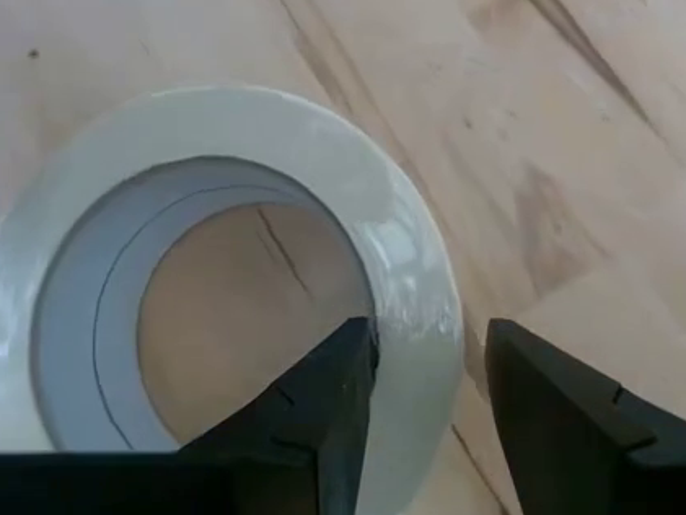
[request] Is the surface at <633, 289> in excess of 30 cm from the lens?
[reply] No
[request] how far is the surface at <633, 289> from the surface at <305, 168> in real life
Give it in cm.
[reply] Somewhere around 8 cm.
[request] What distance is there between the surface at <105, 253> and the surface at <140, 116>? Give it in cm.
[reply] I'd say 3 cm.
[request] the depth at the surface at <61, 444>? Give it in cm.
[reply] The camera is 12 cm from the surface at <61, 444>.
